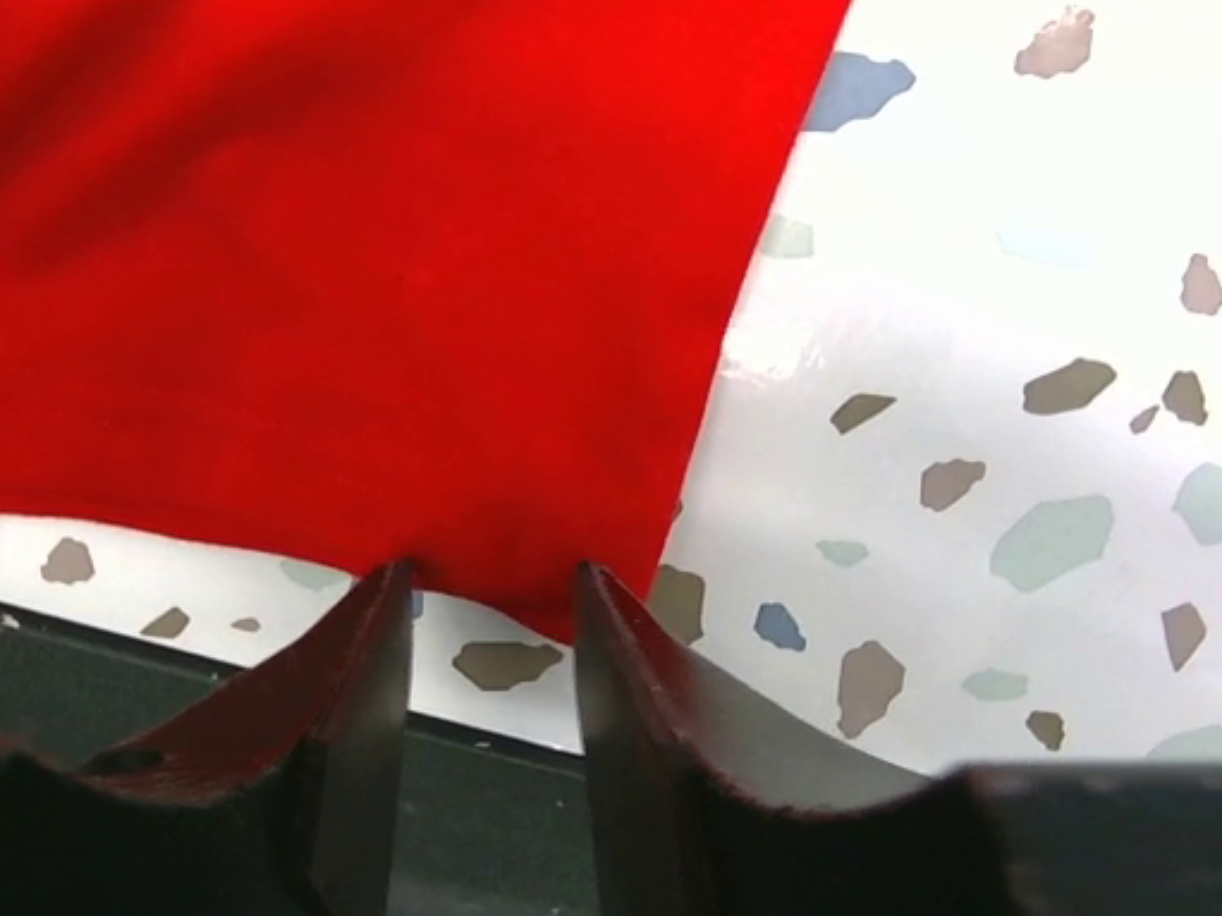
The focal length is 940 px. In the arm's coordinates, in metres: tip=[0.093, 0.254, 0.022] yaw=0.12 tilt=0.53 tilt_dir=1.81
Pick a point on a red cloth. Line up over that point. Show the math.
Red cloth: at (285, 221)
Going straight down, the gripper lands at: (497, 555)
Offset right in the image ~ -0.032 m
Offset up in the image ~ 0.055 m
Image right, in the arm's axes = (cos(yaw), sin(yaw)) = (cos(0.12), sin(0.12)) = (0.993, 0.120)
Image up, in the arm's axes = (-sin(yaw), cos(yaw)) = (-0.120, 0.993)
Move = offset right * image right + offset up * image up = -0.032 * (0.993, 0.120) + 0.055 * (-0.120, 0.993) = (-0.038, 0.051) m
New position = tip + move = (0.093, 0.254) + (-0.038, 0.051) = (0.055, 0.305) m
Distance to move = sqrt((-0.038)**2 + 0.051**2) = 0.064 m
Lined up already (within 0.02 m)? 0.064 >= 0.02, so no
